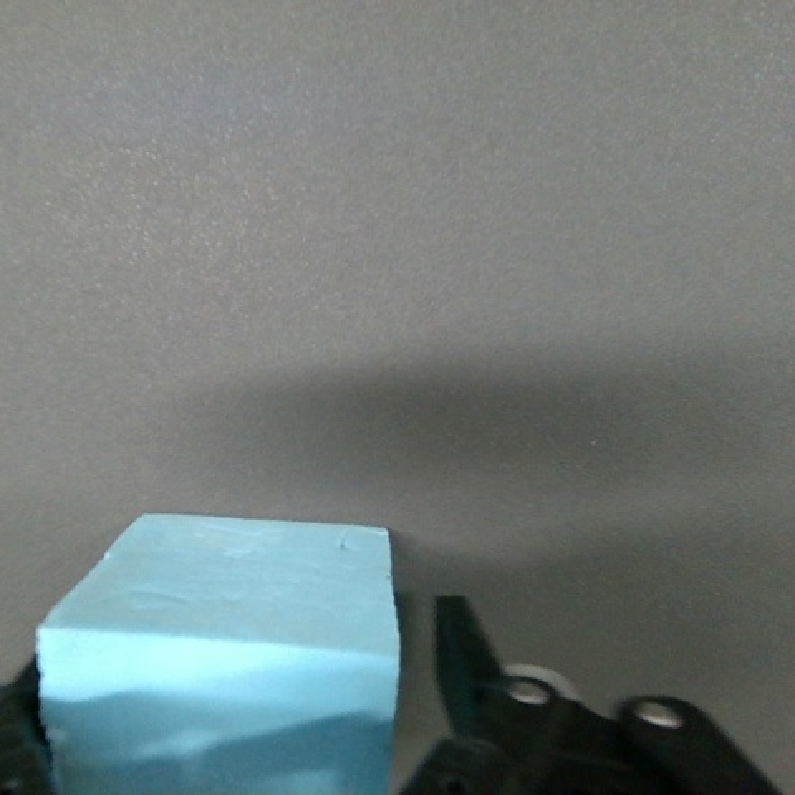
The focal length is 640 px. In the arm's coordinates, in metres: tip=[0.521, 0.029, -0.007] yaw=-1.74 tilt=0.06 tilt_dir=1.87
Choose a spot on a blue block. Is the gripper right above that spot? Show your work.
Blue block: at (221, 664)
Where the gripper would land: (276, 647)
Error right in the image ≈ -0.002 m
Error up in the image ≈ 0.028 m, ignoring height (the point only appears below the landing spot because of the viewpoint)
Image right, in the arm's axes = (cos(yaw), sin(yaw)) = (cos(-1.74), sin(-1.74)) = (-0.168, -0.986)
Image up, in the arm's axes = (-sin(yaw), cos(yaw)) = (0.986, -0.168)
Move = error right × image right + error up × image up = -0.002 × (-0.168, -0.986) + 0.028 × (0.986, -0.168) = (0.028, -0.003) m
New position = tip + move = (0.521, 0.029) + (0.028, -0.003) = (0.549, 0.026) m
Length of the move = √(0.028² + (-0.003)²) = 0.028 m
Lined up (within 0.02 m)? 0.028 ≥ 0.02, so no
